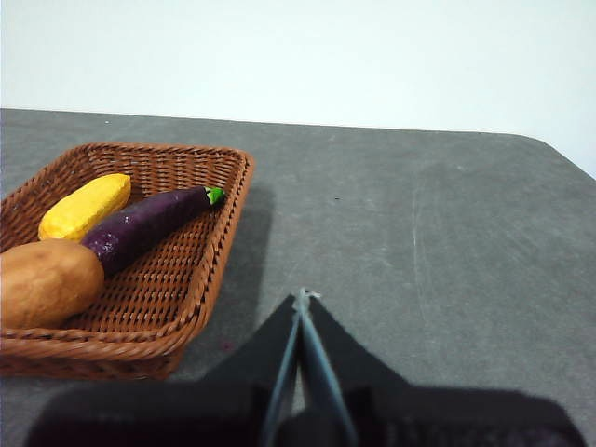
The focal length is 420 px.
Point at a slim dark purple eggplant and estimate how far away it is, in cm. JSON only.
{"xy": [144, 226], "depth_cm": 34.7}
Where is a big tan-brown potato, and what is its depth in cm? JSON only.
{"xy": [46, 282], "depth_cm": 25.8}
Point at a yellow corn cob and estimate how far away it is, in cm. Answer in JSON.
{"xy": [85, 206], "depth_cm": 35.7}
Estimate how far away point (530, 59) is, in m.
0.668
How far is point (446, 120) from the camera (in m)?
0.726
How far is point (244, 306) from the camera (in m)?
0.337
